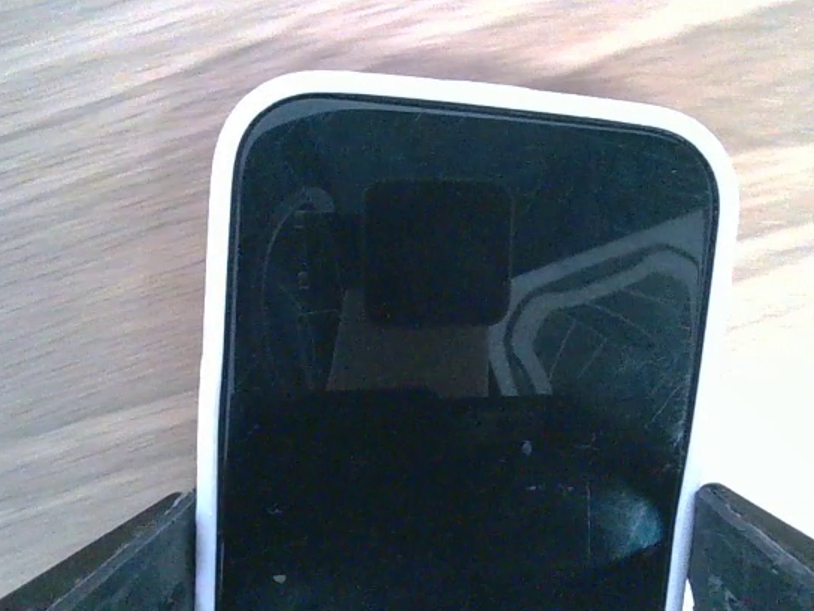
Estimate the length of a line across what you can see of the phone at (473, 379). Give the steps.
Actual size ≈ 7.4 cm
Opposite edges: (202, 366), (707, 392)
Apparent size = √((707 − 202)² + (392 − 366)²) = 506 px
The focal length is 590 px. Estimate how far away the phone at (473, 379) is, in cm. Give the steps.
Distance = focal length × actual size ÷ apparent size = 590 × 7.4 ÷ 506 = 8.6 cm
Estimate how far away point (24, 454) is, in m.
0.095
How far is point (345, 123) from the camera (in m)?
0.079
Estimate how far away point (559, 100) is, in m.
0.081
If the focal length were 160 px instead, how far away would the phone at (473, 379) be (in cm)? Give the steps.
Distance = focal length × actual size ÷ apparent size = 160 × 7.4 ÷ 506 = 2.3 cm
